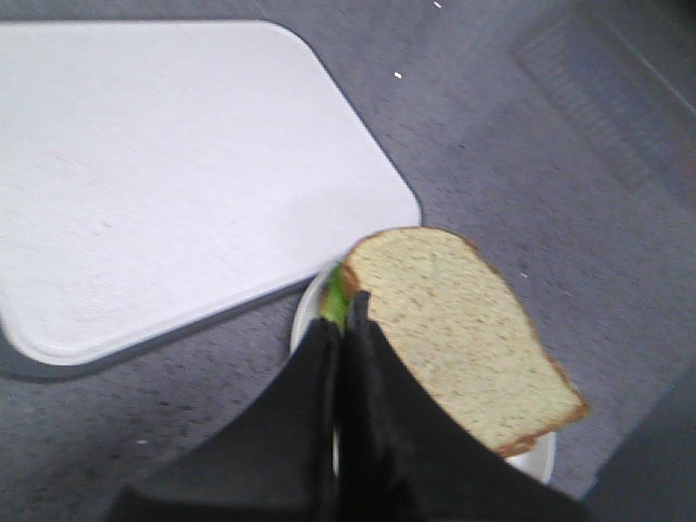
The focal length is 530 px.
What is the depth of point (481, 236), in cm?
46.8
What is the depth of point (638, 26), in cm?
98.9
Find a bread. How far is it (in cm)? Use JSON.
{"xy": [458, 326], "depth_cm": 31.1}
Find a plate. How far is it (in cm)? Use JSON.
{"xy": [535, 462], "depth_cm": 34.4}
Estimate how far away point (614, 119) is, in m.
0.719
